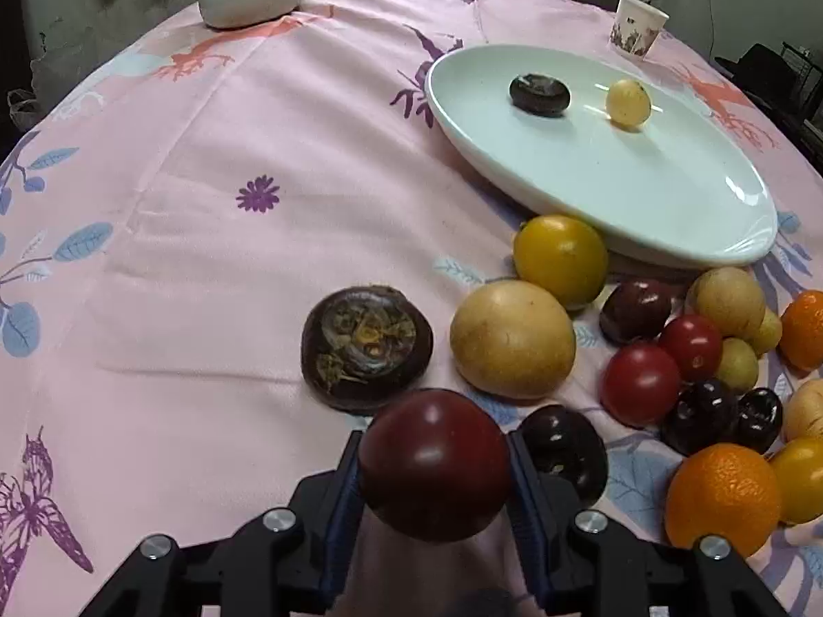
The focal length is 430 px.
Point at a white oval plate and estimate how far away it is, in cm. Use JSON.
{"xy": [640, 198], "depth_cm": 23.1}
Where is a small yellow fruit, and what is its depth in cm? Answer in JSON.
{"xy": [627, 101], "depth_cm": 26.0}
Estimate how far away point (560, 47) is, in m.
0.406
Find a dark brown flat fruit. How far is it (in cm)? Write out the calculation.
Location: (366, 347)
Edge pixels: (309, 384), (416, 307)
Apparent span = √((416 - 309)² + (384 - 307)²) = 132 px
Real span ≈ 4.5 cm
Distance from the camera = focal length × real span / apparent span = 430 × 4.5 / 132 = 14.7 cm
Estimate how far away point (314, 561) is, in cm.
7.0
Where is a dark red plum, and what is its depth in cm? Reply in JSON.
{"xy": [433, 478], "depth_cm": 9.0}
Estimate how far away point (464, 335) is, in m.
0.144
